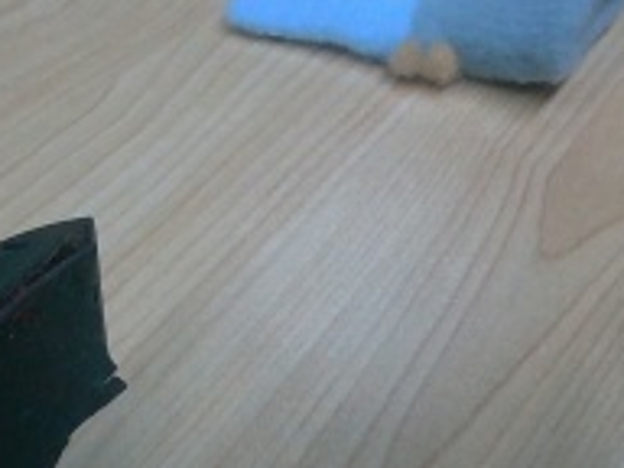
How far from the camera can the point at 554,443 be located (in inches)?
4.84

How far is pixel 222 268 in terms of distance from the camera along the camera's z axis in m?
0.158

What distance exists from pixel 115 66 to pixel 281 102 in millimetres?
56

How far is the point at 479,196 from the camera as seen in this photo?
0.531 feet

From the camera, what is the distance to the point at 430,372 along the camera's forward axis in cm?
13.5

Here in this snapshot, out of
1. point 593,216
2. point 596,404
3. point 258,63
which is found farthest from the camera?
point 258,63

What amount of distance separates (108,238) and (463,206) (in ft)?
0.272

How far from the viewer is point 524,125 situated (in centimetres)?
17.5

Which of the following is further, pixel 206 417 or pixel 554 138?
pixel 554 138

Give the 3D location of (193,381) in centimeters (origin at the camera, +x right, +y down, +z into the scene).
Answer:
(-2.3, 2.9, 14.1)

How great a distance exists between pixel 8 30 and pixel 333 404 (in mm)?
173

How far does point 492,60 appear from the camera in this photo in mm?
179

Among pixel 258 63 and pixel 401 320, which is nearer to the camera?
pixel 401 320

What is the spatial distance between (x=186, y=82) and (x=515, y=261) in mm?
107

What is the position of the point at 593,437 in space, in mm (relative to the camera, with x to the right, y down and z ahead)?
(50, 36, 123)

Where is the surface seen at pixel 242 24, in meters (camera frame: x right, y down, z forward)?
(-0.021, -0.063, 0.212)

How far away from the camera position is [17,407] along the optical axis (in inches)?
3.04

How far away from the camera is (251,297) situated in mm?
152

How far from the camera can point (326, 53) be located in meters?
0.204

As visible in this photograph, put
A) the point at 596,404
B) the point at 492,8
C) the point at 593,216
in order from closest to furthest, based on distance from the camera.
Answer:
the point at 596,404 < the point at 593,216 < the point at 492,8

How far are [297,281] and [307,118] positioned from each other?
52 mm

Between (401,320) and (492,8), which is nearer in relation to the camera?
(401,320)

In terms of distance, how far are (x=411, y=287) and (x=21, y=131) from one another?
0.119m
